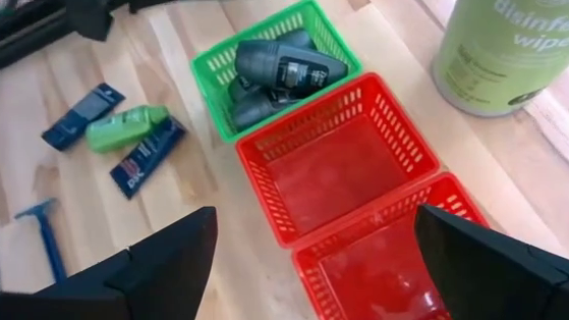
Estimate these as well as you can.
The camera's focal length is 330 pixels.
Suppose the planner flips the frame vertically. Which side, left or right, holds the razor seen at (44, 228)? left
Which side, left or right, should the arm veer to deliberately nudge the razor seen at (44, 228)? left
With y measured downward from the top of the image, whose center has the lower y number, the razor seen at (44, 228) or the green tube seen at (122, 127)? the green tube
